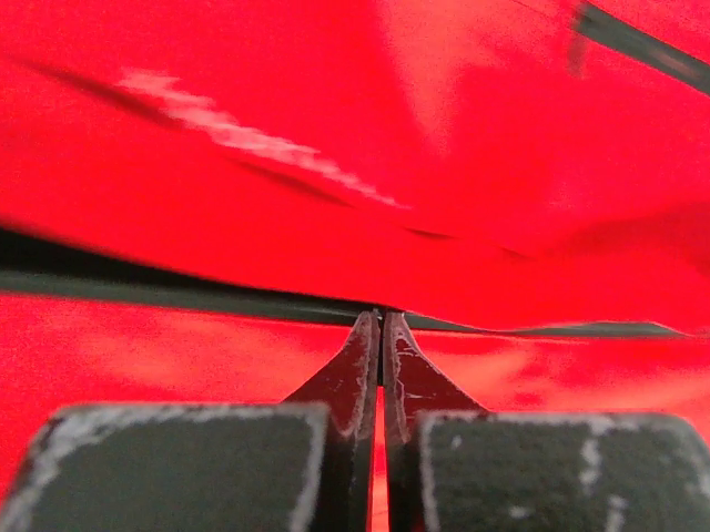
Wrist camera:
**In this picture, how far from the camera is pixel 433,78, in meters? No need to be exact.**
Around 0.21 m.

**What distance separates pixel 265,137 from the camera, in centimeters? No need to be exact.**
Around 20 cm.

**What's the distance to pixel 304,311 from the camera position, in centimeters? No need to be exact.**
Around 22 cm.

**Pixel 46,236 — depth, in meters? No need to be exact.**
Around 0.19 m.

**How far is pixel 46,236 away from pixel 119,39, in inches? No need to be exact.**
Around 3 in.

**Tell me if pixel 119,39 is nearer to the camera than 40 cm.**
Yep.

